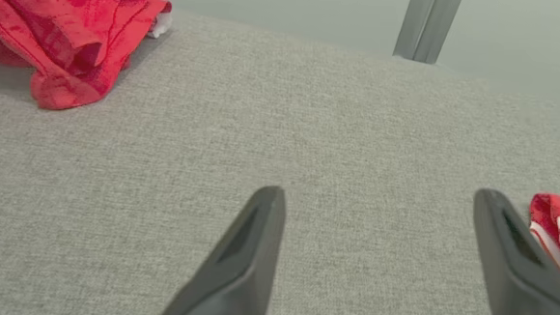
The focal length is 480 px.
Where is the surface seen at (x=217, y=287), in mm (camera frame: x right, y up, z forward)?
(-10, -21, 78)

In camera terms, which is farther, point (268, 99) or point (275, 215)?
point (268, 99)

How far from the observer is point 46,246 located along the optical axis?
0.21m

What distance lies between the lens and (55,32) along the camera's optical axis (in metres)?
0.27

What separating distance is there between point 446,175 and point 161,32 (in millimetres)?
237

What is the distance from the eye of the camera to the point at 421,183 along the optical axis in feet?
0.90

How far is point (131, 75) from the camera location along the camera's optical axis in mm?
318

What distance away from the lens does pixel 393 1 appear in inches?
27.06

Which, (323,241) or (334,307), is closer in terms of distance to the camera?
(334,307)

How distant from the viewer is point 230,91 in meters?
0.32

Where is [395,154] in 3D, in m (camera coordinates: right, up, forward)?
(0.074, 0.003, 0.292)

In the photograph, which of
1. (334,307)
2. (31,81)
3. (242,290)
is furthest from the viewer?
(31,81)

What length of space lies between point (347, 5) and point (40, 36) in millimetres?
511

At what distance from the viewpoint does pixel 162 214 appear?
0.23 metres

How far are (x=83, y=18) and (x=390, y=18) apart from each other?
0.49 m

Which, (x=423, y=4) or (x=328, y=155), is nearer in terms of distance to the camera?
(x=328, y=155)

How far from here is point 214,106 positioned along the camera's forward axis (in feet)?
0.99

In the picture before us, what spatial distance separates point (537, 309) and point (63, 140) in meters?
0.25

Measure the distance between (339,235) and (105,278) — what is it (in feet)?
0.34

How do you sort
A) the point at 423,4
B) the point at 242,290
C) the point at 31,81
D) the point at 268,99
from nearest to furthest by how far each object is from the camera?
1. the point at 242,290
2. the point at 31,81
3. the point at 268,99
4. the point at 423,4

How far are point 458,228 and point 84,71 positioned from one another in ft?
0.75

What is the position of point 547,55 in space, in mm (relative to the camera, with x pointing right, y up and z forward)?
(436, 170, 710)

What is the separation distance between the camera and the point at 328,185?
261mm
